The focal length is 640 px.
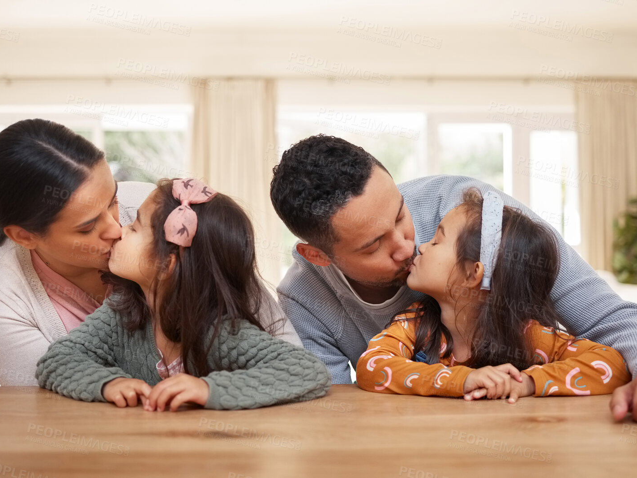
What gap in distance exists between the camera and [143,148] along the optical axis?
7019mm

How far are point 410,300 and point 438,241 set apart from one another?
8.3 inches

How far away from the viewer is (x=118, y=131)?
22.7 ft

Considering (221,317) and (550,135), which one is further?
(550,135)

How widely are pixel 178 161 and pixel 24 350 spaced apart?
19.1 feet

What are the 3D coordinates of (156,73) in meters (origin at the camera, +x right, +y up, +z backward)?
(-1.59, 1.62, -6.30)

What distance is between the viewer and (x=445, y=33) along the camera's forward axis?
20.6 feet

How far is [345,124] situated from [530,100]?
1851mm

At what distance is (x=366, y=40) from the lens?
6299mm

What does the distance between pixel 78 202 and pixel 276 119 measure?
5038 mm

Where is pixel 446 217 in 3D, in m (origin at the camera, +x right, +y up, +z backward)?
(0.28, 0.05, -1.38)

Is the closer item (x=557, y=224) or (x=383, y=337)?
(x=383, y=337)

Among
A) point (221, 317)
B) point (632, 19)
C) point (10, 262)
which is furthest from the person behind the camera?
point (632, 19)

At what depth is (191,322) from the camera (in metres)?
1.21

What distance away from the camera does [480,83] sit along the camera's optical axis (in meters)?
6.35

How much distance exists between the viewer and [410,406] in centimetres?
104

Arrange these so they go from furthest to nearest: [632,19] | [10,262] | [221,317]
[632,19] > [10,262] > [221,317]

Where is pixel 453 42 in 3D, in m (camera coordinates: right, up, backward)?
(1.33, 1.94, -6.32)

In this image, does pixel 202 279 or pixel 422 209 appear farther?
pixel 422 209

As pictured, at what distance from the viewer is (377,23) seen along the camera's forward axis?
5985 millimetres

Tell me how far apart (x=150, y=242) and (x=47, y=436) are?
49 centimetres

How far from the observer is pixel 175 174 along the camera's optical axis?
672 cm

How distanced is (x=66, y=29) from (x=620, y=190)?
564cm
